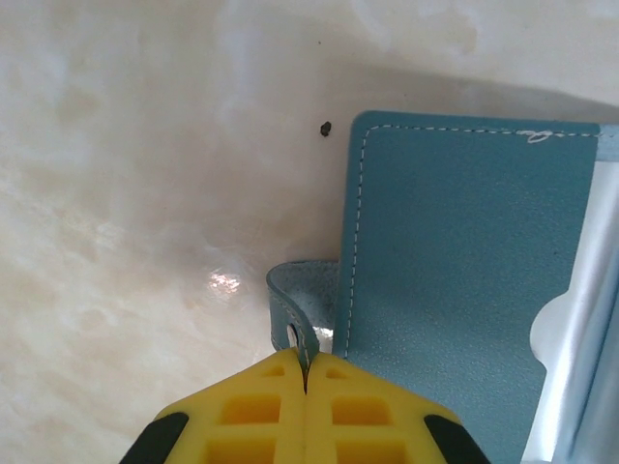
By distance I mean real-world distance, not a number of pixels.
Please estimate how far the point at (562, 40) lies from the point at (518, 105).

Approximately 17 mm.

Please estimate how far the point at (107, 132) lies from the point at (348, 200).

Approximately 75 mm.

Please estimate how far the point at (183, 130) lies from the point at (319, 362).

Approximately 74 mm.

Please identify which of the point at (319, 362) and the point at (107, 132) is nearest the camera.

The point at (319, 362).

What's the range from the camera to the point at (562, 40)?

Approximately 93 mm.

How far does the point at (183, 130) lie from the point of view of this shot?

Approximately 110 mm.

